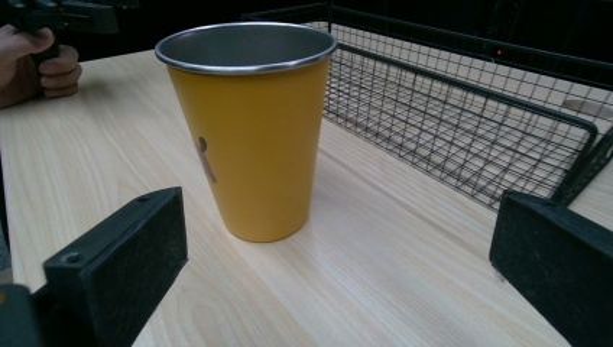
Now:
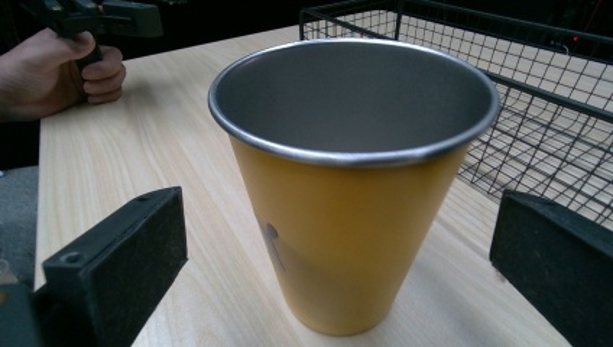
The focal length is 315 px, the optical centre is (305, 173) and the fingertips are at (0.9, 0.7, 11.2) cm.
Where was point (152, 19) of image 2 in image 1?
[108, 18]
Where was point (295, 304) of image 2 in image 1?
[232, 218]
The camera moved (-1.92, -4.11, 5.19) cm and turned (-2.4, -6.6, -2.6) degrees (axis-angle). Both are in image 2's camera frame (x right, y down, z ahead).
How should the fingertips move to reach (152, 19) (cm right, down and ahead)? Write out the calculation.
Same point in image 1: (108, 18)
Lens distortion: small, but the parallax is too slight for a reliable depth
Depth by eye ~ 25.4 cm
Right of the camera ~ -12.5 cm
Down from the camera ~ -12.5 cm
From the fingertips = (right, down, depth) - fingertips = (-12.5, -12.5, 25.4) - (0.9, 0.7, 11.2) = (-13.4, -13.2, 14.2) cm
If I closed now, would that point be between the fingertips? no
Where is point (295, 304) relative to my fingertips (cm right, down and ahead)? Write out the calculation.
Same point in image 1: (232, 218)
Lens distortion: small
With the camera's turn undone = (232, 218) rotated by (2.4, 6.6, 2.6) degrees = (268, 201)
Parallax in y = 201 - 304 = -103 px
Pixels from centre = 201 - 173 = 28 px
Depth = (focal length * move down - pixels from centre * move ahead) / parallax = (315 * (-4.11) - 28 * 5.19) / (-103) = (-1294.65 - 145.32) / (-103) = -1439.97 / (-103) = 14.0 cm
Right of the camera = (x - centre x) * depth / focal length = (295 - 305) * 14.0 / 315 = -0.4 cm
Down from the camera = (y - centre y) * depth / focal length = (304 - 173) * 14.0 / 315 = 5.8 cm
From the fingertips = (right, down, depth) - fingertips = (-0.4, 5.8, 14.0) - (0.9, 0.7, 11.2) = (-1.3, 5.1, 2.8) cm
If I closed now, would that point be between the fingertips? no
